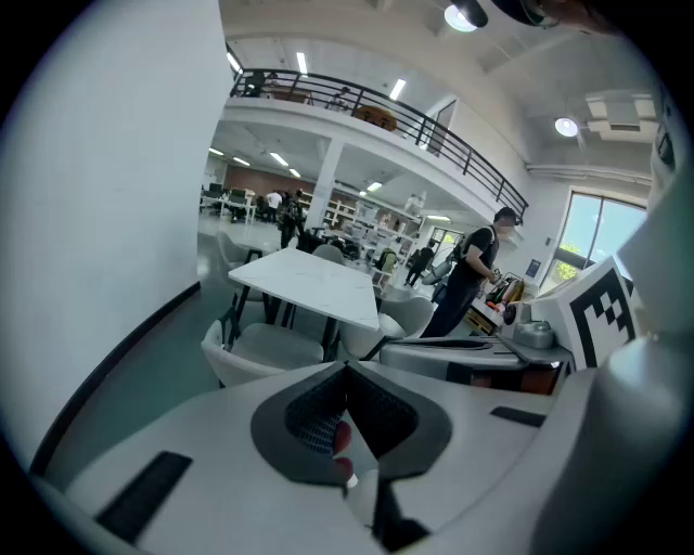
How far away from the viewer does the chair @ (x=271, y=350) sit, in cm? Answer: Roughly 70.3cm.
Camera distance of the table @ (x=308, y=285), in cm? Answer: Roughly 78.1cm.
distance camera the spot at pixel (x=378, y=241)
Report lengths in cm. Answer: Roughly 302.5cm.
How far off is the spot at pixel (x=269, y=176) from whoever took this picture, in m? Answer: Roughly 5.041m.
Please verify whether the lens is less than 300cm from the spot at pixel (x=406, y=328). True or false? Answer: True.
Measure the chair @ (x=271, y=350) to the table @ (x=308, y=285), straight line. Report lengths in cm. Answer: Roughly 36.1cm.
